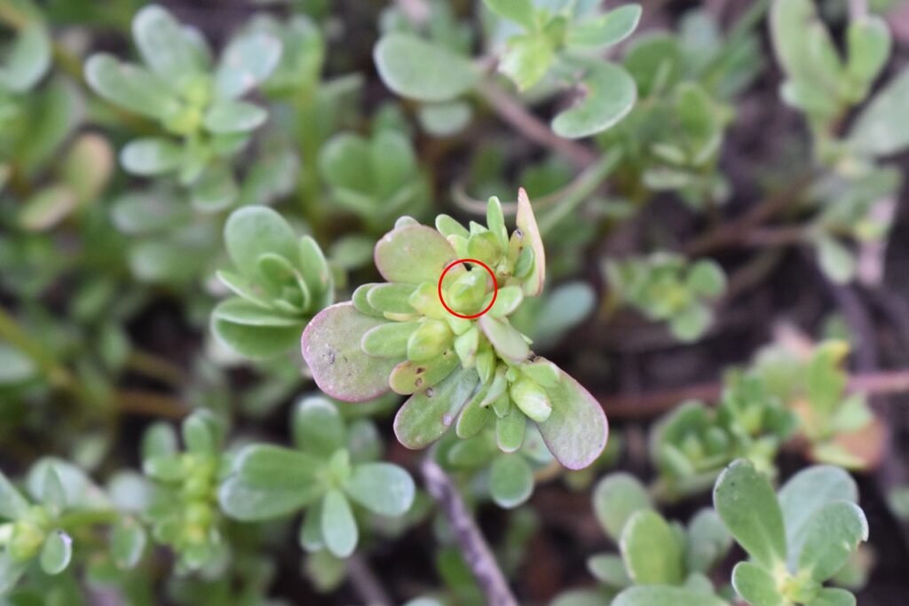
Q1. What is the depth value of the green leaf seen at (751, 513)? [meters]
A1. About 0.229 meters

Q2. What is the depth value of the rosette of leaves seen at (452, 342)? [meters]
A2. About 0.209 meters

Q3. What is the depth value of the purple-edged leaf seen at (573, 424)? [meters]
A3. About 0.209 meters

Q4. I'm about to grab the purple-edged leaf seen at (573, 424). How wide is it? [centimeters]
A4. About 1.0 centimeters

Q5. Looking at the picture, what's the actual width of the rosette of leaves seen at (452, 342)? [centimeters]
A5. About 4.3 centimeters

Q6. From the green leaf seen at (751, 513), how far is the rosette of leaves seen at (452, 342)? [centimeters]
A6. About 6.0 centimeters

